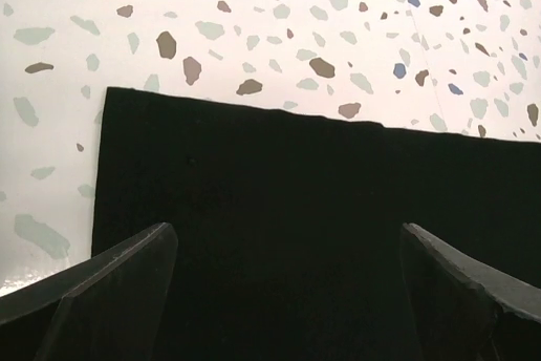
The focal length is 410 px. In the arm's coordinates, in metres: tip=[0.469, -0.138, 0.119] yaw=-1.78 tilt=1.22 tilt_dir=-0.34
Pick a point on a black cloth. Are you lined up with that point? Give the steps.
Black cloth: at (286, 206)
Where the gripper would land if lowered vertically: (232, 265)
Offset right in the image ≈ 0.032 m
Offset up in the image ≈ 0.038 m
Image right, in the arm's axes = (cos(yaw), sin(yaw)) = (cos(-1.78), sin(-1.78)) = (-0.208, -0.978)
Image up, in the arm's axes = (-sin(yaw), cos(yaw)) = (0.978, -0.208)
Move = offset right · image right + offset up · image up = 0.032 · (-0.208, -0.978) + 0.038 · (0.978, -0.208) = (0.031, -0.039) m
Target = tip + move = (0.469, -0.138) + (0.031, -0.039) = (0.500, -0.177) m
Length of the move = √(0.031² + (-0.039)²) = 0.050 m
Lined up (within 0.02 m)? 0.050 ≥ 0.02, so no
